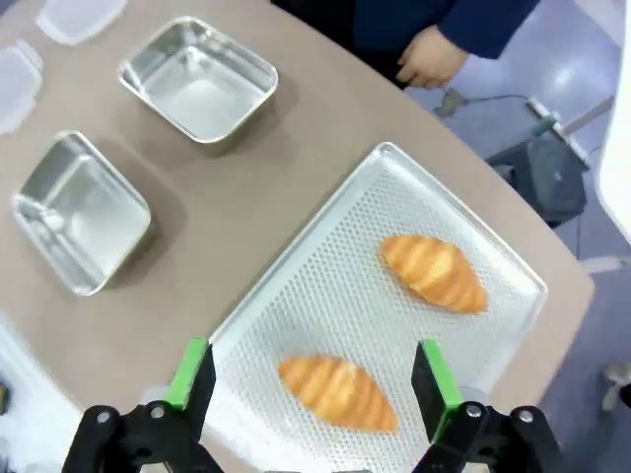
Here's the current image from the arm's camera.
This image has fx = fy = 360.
Q1. Camera-to-desk at pixel column 297, row 168 range (cm)? Round it. Answer in a sentence.
A1. I'd say 42 cm.

Q2. At what distance from the camera does the perforated tray at pixel column 297, row 286 appear (cm)? Round it. Tell me briefly.
A2. Roughly 40 cm from the viewpoint.

Q3. How far from the camera would you say the point at column 376, row 374 is (cm)? Round it. Answer in a sentence.
A3. It's roughly 39 cm from the lens.

Q4. How much is the distance from the desk at pixel column 297, row 168 to the perforated tray at pixel column 297, row 286 (cm)? Round it. Tell me briefly.
A4. Looks like 14 cm.

Q5. What is the depth value of the point at column 534, row 171 (cm)? Round it. Tell me briefly.
A5. Approximately 99 cm.

Q6. The point at column 483, row 89 from the point at column 338, row 379, distance (cm)? Round it. Tell me briefly.
A6. 171 cm

